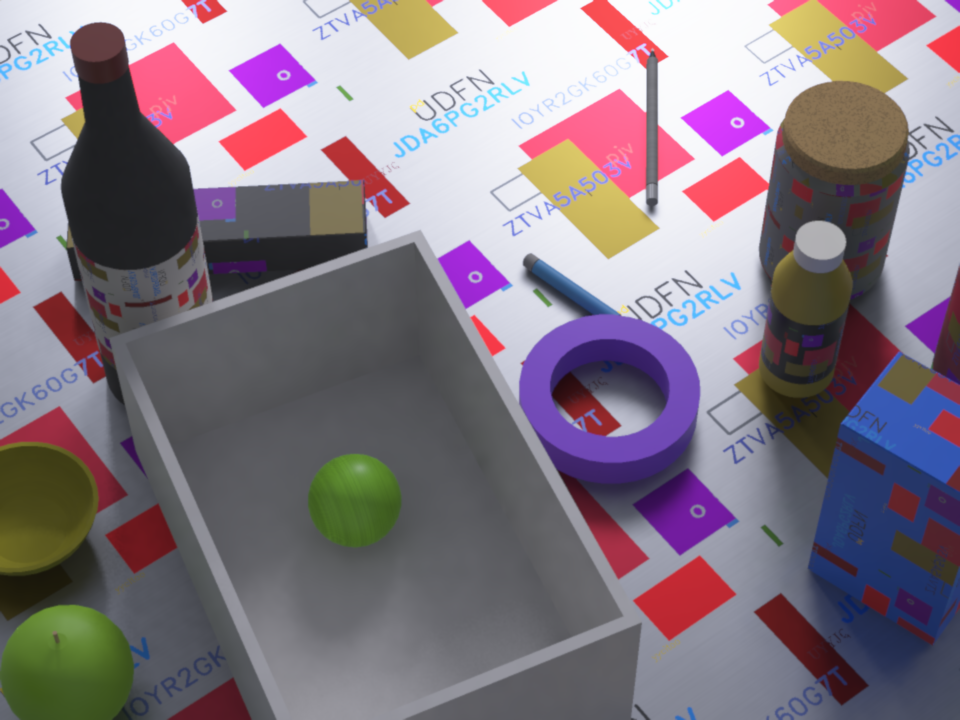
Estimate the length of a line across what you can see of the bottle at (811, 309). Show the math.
True span ≈ 4.8 cm
Endpoints: (769, 301), (845, 316)
Span in pixels = √((845 − 769)² + (316 − 301)²) = 77 px
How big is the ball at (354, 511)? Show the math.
True span ≈ 5.5 cm
Endpoints: (354, 454), (354, 546)
Span in pixels = 546 − 454 = 92 px
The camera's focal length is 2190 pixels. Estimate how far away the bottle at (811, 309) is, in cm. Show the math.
Depth = focal length × true span ÷ span in pixels = 2190 × 4.8 ÷ 77 = 136.5 cm
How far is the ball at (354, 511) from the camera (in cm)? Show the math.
Depth = focal length × true span ÷ span in pixels = 2190 × 5.5 ÷ 92 = 130.9 cm
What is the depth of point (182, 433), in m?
1.382
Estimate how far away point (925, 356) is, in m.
1.429
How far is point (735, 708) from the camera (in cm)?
128.0
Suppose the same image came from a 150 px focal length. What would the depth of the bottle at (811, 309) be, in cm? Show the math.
Depth = focal length × true span ÷ span in pixels = 150 × 4.8 ÷ 77 = 9.4 cm
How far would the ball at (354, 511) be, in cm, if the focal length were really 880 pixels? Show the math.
Depth = focal length × true span ÷ span in pixels = 880 × 5.5 ÷ 92 = 52.6 cm
